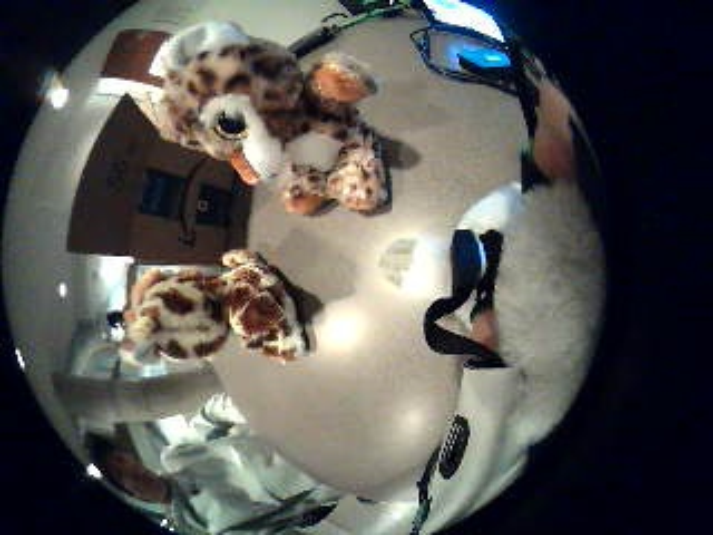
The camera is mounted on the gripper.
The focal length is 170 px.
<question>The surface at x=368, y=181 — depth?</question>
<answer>The camera is 109mm from the surface at x=368, y=181.</answer>
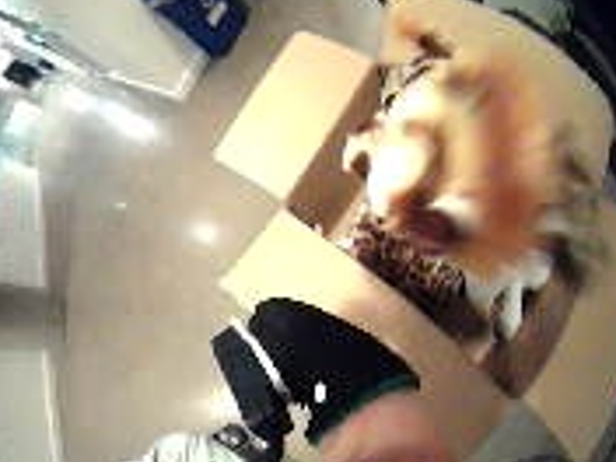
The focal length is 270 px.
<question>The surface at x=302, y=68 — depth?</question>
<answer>The camera is 330mm from the surface at x=302, y=68.</answer>
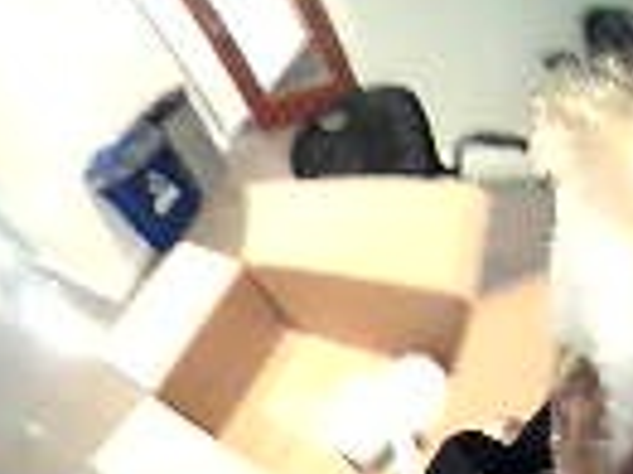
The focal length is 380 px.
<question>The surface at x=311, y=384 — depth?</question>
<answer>The camera is 511mm from the surface at x=311, y=384.</answer>
